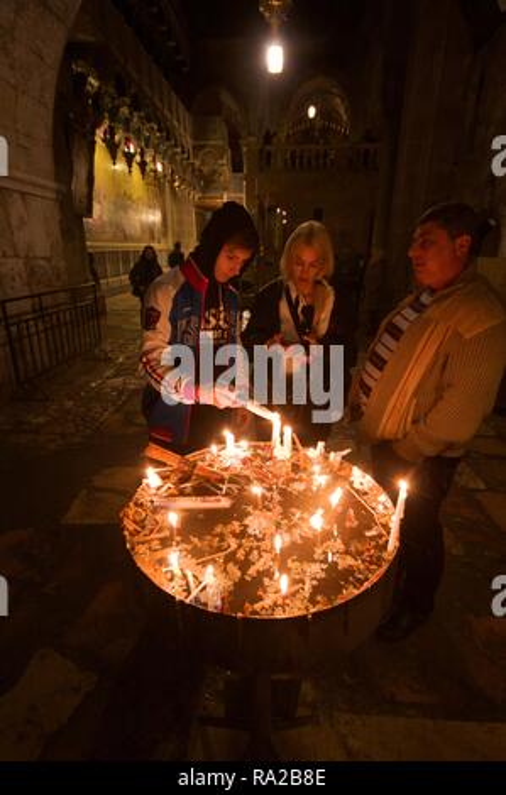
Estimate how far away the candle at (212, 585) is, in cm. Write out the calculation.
Opposite edges: (210, 564), (214, 611)
Physical size ~ 17.9 cm
Apparent size = sqrt((214 - 210)**2 + (611 - 564)**2) = 47 px
Focal length ~ 410 px
Distance from the camera = focal length * physical size / apparent size = 410 * 17.9 / 47 = 156.1 cm
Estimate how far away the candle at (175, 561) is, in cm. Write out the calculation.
Opposite edges: (173, 550), (175, 574)
Physical size ~ 10.1 cm
Apparent size = sqrt((175 - 173)**2 + (574 - 550)**2) = 24 px
Distance from the camera = focal length * physical size / apparent size = 410 * 10.1 / 24 = 172.5 cm
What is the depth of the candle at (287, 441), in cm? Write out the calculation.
Opposite edges: (287, 424), (287, 458)
Physical size ~ 21.1 cm
Apparent size = 458 - 424 = 34 px
Distance from the camera = focal length * physical size / apparent size = 410 * 21.1 / 34 = 254.4 cm
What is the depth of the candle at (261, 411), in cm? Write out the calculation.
Opposite edges: (246, 404), (274, 418)
Physical size ~ 20.2 cm
Apparent size = sqrt((274 - 246)**2 + (418 - 404)**2) = 31 px
Distance from the camera = focal length * physical size / apparent size = 410 * 20.2 / 31 = 267.2 cm
